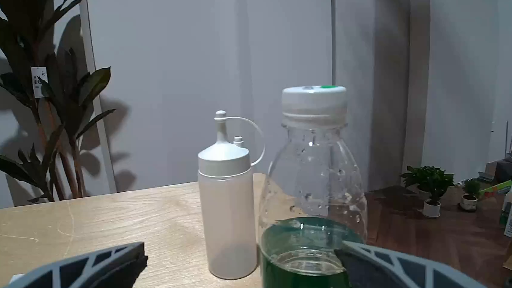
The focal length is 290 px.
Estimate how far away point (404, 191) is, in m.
2.214
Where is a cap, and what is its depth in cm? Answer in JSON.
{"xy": [311, 106], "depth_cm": 13.7}
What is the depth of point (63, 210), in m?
0.456
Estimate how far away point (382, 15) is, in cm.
189.9
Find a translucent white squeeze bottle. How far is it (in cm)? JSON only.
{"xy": [225, 169], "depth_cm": 25.3}
